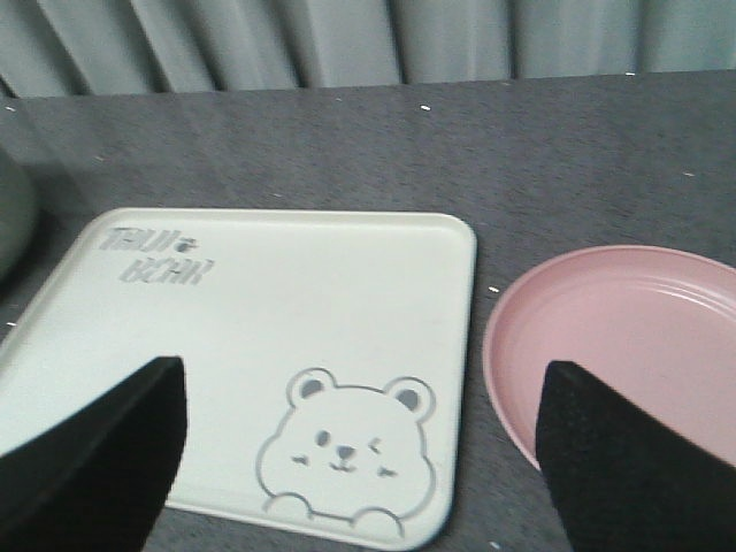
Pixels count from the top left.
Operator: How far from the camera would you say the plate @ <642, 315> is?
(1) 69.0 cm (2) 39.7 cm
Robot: 2
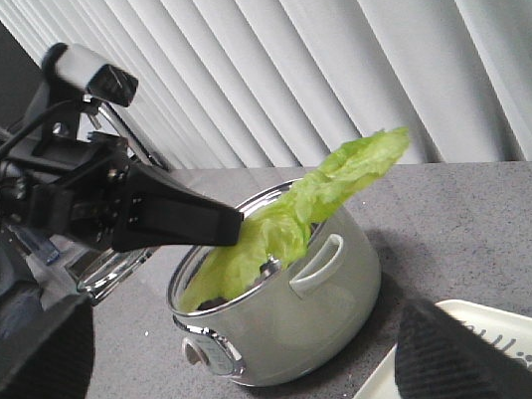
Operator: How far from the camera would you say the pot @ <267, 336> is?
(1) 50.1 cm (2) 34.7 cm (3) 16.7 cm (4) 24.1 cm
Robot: 1
